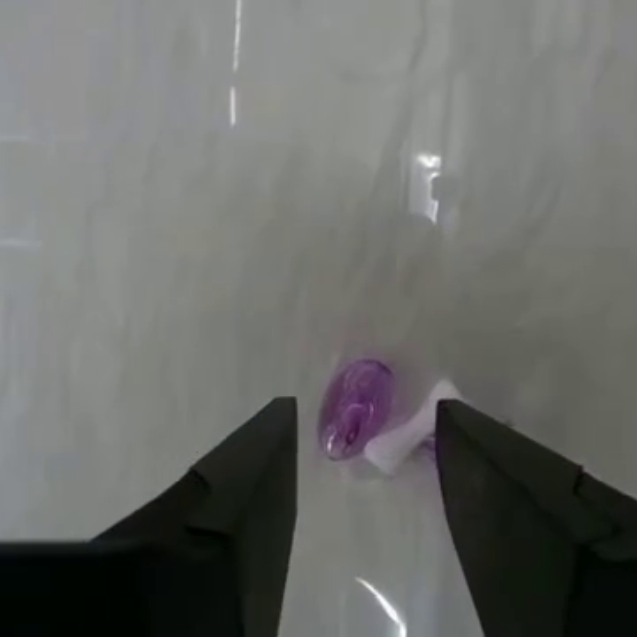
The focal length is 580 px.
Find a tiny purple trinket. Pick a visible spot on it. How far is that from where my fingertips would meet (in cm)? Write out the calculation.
Where the fingertips would meet: at (369, 424), depth: about 11.0 cm
Tiny purple trinket: at (360, 391), depth: about 13.0 cm
Ahead = object depth - fingertip depth = 13.0 - 11.0 = 2.0 cm
Right of the fingertips: about 0.0 cm
Down from the fingertips: about -0.4 cm
Distance = sqrt(ahead^2 + right^2 + down^2) = sqrt(2.0^2 + 0.0^2 + (-0.4)^2) = 2.0 cm
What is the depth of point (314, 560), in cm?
13.6
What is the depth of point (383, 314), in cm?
12.8
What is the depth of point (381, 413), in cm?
13.0
